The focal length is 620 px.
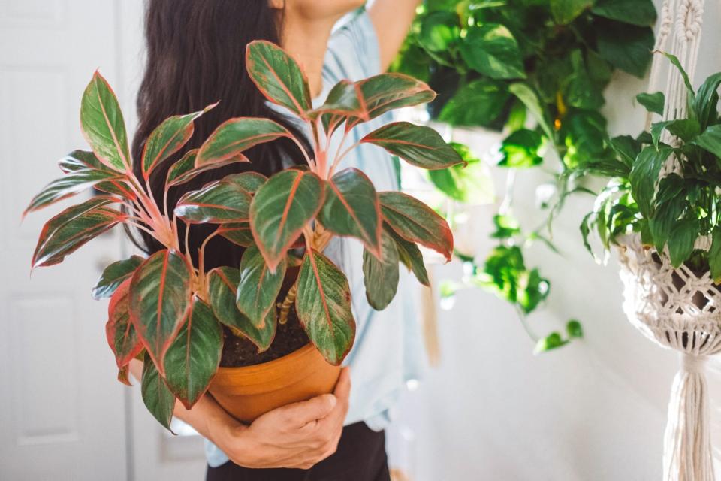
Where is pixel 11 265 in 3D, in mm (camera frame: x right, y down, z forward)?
(-1227, 88, 2186)

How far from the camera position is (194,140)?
34.8 inches

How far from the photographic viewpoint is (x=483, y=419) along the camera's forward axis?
178 cm

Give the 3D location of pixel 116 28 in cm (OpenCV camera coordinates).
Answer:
(-86, -75, 220)

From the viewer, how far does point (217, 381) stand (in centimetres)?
68

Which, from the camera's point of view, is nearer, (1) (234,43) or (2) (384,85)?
(2) (384,85)

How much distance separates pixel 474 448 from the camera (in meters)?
1.83

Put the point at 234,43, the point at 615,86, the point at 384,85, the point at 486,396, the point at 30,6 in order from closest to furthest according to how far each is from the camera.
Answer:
the point at 384,85
the point at 234,43
the point at 615,86
the point at 486,396
the point at 30,6

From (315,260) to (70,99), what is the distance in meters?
1.91

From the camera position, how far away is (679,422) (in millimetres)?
786

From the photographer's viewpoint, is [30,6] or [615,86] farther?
[30,6]

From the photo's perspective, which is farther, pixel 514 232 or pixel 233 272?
pixel 514 232

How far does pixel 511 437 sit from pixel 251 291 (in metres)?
1.26

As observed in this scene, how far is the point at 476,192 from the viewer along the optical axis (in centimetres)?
125

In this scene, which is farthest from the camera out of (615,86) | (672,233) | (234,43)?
(615,86)

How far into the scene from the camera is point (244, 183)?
611 millimetres

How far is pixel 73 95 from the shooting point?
2.17m

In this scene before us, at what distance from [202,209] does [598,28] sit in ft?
2.80

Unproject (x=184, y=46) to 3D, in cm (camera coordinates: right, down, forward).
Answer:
(-26, -28, 90)

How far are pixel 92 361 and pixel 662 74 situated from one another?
2061mm

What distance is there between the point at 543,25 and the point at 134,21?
157cm

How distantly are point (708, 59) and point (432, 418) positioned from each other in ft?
5.00

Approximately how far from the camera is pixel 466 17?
3.93ft
